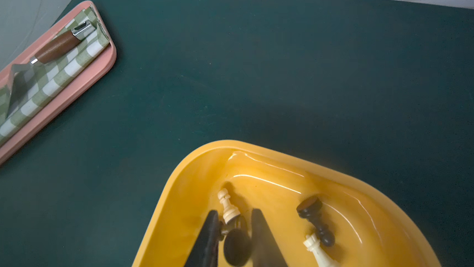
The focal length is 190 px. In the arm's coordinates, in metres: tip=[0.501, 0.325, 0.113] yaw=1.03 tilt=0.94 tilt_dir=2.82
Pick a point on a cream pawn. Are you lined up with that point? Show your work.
Cream pawn: at (228, 206)
Spot straight below the gripper: (228, 222)
Gap right in the picture: about -0.022 m
Gap up in the picture: about 0.010 m
Picture right, in the arm's axes = (cos(yaw), sin(yaw)) = (cos(1.03), sin(1.03)) = (0.515, 0.857)
Picture up, in the arm's axes = (-sin(yaw), cos(yaw)) = (-0.857, 0.515)
Move = gap right * picture right + gap up * picture up = -0.022 * (0.515, 0.857) + 0.010 * (-0.857, 0.515) = (-0.020, -0.014) m
Target = tip + move = (0.501, 0.325) + (-0.020, -0.014) = (0.481, 0.311) m
Distance to move = sqrt((-0.020)^2 + (-0.014)^2) = 0.024 m
Lined up (within 0.02 m)? 0.024 >= 0.02, so no
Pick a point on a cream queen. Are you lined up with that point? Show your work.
Cream queen: at (323, 261)
Spot straight below the gripper: (228, 222)
Gap right in the picture: about 0.051 m
Gap up in the picture: about -0.025 m
Picture right, in the arm's axes = (cos(yaw), sin(yaw)) = (cos(1.03), sin(1.03)) = (0.515, 0.857)
Picture up, in the arm's axes = (-sin(yaw), cos(yaw)) = (-0.857, 0.515)
Move = gap right * picture right + gap up * picture up = 0.051 * (0.515, 0.857) + (-0.025) * (-0.857, 0.515) = (0.048, 0.031) m
Target = tip + move = (0.501, 0.325) + (0.048, 0.031) = (0.549, 0.356) m
Distance to move = sqrt(0.048^2 + 0.031^2) = 0.057 m
Lined up (within 0.02 m)? 0.057 >= 0.02, so no
